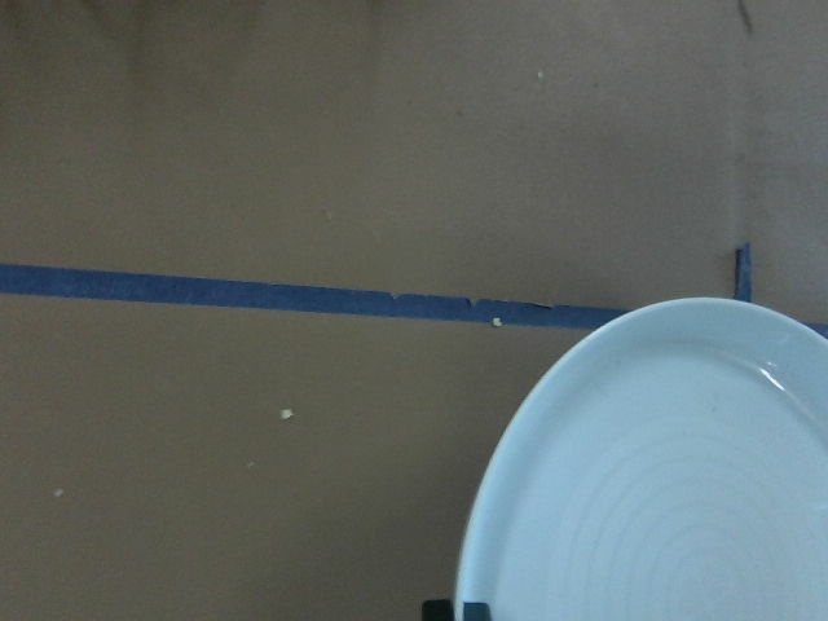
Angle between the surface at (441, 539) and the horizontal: 0°
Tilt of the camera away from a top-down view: 16°
